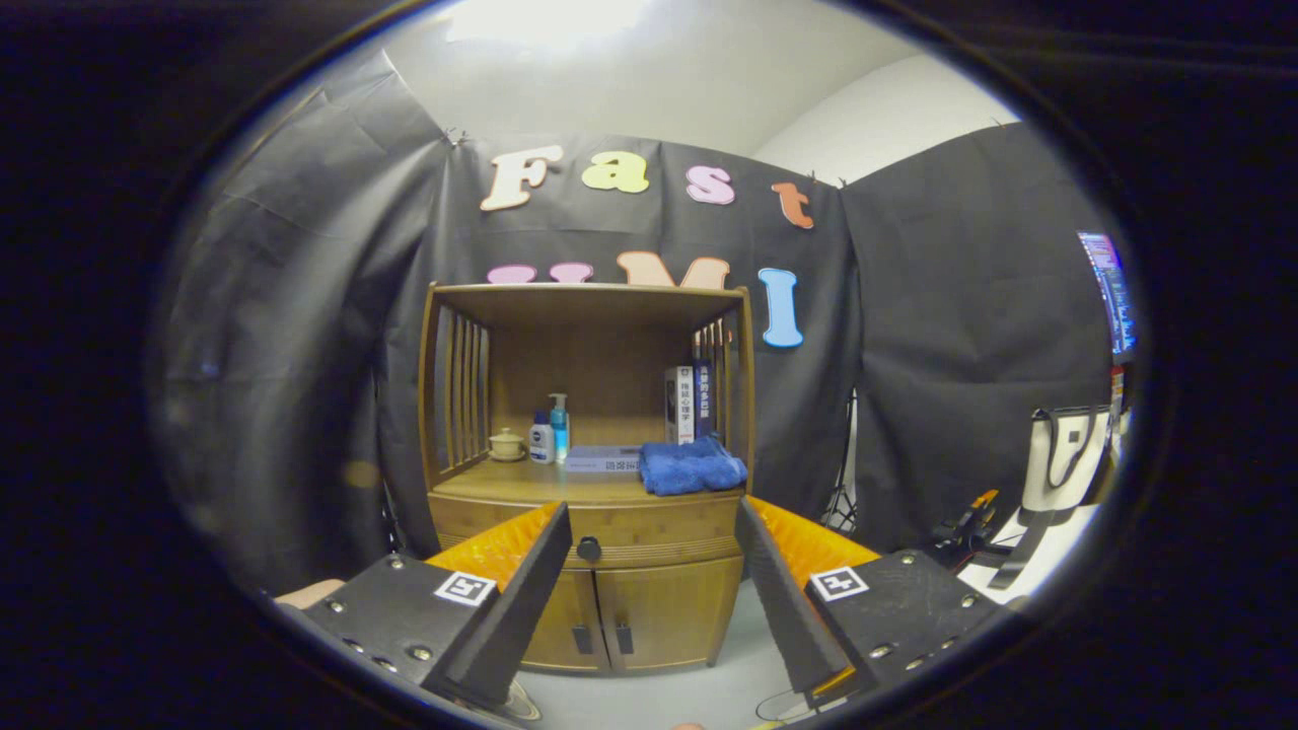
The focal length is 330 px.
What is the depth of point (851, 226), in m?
1.12
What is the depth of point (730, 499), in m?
0.51
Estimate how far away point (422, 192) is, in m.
0.71
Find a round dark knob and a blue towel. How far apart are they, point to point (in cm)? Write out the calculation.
Round dark knob: pixel (588, 545), depth ≈ 45.1 cm
Blue towel: pixel (692, 467), depth ≈ 52.1 cm
Difference in the image plane ≈ 21.1 cm
Depth difference = 52.1 - 45.1 = 7.0 cm
Total distance = √(difference in the image plane² + depth difference²) = √(21.1² + 7.0²) = 22.2 cm
